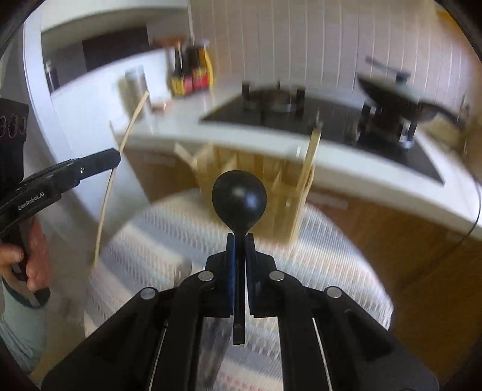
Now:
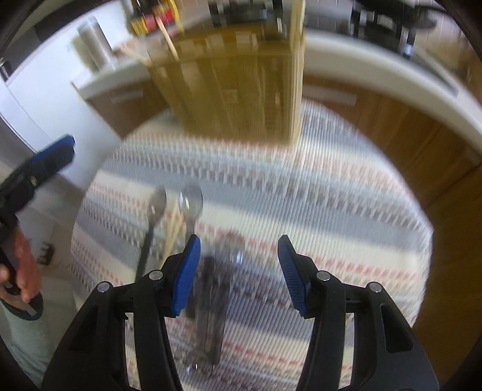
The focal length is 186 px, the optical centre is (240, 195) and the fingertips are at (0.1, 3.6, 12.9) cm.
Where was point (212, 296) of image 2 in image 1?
[216, 341]
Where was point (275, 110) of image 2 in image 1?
[283, 215]
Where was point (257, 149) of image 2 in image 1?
[264, 244]
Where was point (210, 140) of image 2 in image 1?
[229, 229]
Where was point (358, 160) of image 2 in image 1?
[337, 259]
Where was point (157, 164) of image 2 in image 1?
[184, 238]
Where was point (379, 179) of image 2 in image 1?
[351, 274]
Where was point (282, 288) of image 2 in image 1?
[266, 342]
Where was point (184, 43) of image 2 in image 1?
[223, 148]
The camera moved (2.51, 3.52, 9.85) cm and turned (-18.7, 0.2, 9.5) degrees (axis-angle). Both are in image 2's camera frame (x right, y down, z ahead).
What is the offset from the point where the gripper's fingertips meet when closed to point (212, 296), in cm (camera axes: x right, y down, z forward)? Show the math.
In image 1: (216, 341)
Lens distortion: too large to triangulate
Depth by eye ≈ 18.5 cm
Right of the camera ≈ -3.2 cm
Down from the camera ≈ 11.3 cm
From the fingertips = (right, down, depth) - fingertips = (-3.2, 11.3, 18.5) - (0.1, 3.6, 12.9) = (-3.3, 7.7, 5.6) cm
Between the fingers? no
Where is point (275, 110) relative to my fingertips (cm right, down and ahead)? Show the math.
In image 1: (283, 215)
Lens distortion: too large to triangulate
Depth by eye ≈ 19.1 cm
Right of the camera ≈ 3.9 cm
Down from the camera ≈ -9.6 cm
From the fingertips = (right, down, depth) - fingertips = (3.9, -9.6, 19.1) - (0.1, 3.6, 12.9) = (3.8, -13.2, 6.2) cm
Between the fingers? no
